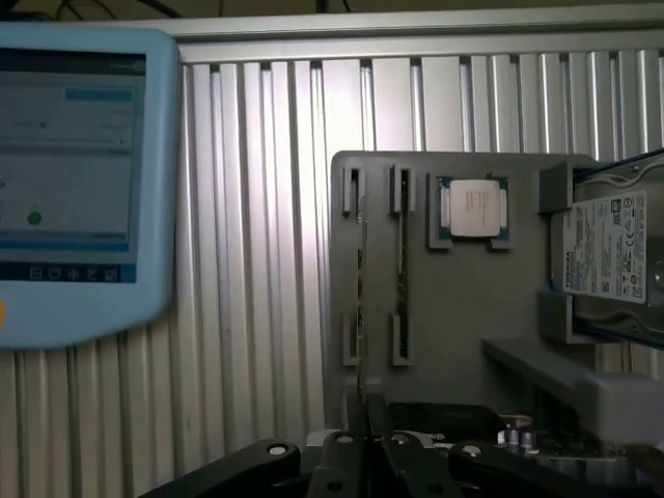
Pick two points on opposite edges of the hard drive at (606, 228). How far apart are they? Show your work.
Actual span ≈ 9.9 cm
Edges: (606, 169), (606, 330)
Apparent span = 330 - 169 = 161 px
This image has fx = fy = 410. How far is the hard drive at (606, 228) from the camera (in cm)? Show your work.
Distance from the camera = focal length · actual span / apparent span = 410 · 9.9 / 161 = 25.2 cm
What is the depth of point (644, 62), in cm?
32.8
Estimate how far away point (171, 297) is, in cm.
29.6
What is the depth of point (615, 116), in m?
0.327
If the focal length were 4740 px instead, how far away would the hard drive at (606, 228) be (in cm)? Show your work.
Distance from the camera = focal length · actual span / apparent span = 4740 · 9.9 / 161 = 291.5 cm
